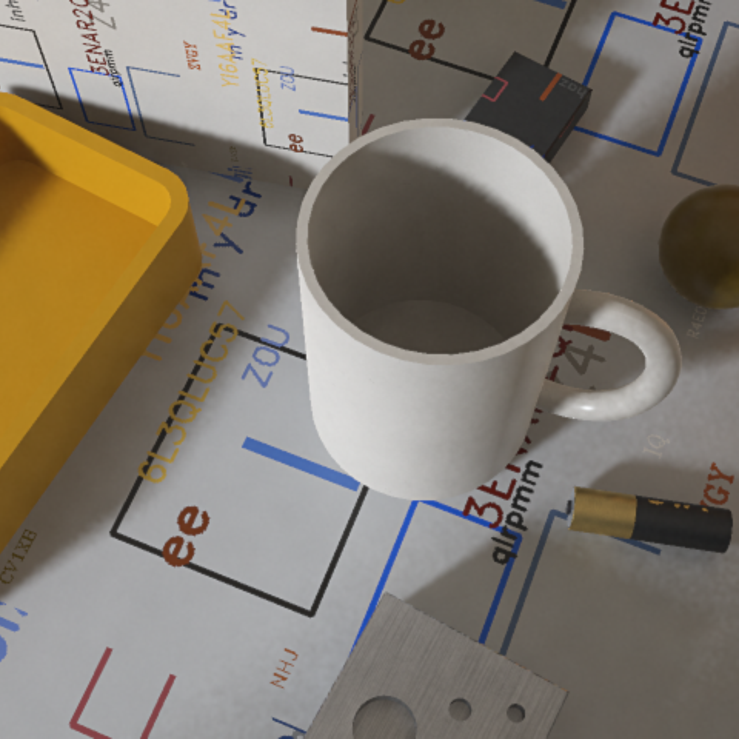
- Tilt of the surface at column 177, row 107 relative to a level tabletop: 90°
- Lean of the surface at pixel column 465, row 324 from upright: 90°
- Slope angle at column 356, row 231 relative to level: 90°
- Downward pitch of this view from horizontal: 65°
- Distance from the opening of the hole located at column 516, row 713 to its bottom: 0.6 cm
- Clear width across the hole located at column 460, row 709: 0.6 cm
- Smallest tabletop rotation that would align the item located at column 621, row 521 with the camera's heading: 82°
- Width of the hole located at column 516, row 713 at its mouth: 0.5 cm
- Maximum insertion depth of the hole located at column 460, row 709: 0.5 cm
